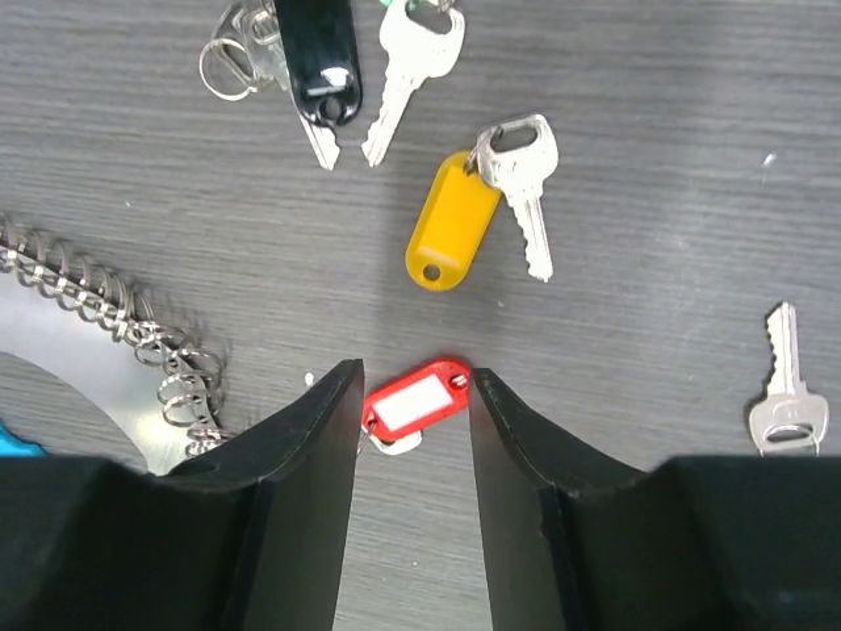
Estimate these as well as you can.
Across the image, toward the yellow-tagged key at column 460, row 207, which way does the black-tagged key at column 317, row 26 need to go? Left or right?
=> right
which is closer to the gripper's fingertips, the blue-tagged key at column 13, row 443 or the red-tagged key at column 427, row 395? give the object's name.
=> red-tagged key
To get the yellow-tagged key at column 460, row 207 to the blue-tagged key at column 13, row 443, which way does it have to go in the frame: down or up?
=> down
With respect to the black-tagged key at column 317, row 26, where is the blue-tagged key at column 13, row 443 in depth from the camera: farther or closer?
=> farther
